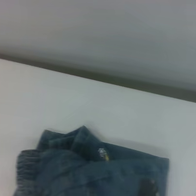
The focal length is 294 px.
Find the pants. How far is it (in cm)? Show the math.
Location: (81, 193)
Edges: (16, 179), (166, 179)
Size in the image = 166 - 16 = 150 px
Actual size ≈ 26.6 cm
Depth = focal length · actual size / size in the image = 294 · 26.6 / 150 = 52.1 cm
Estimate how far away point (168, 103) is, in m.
0.55
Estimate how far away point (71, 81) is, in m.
0.61
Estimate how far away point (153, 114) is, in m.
0.55
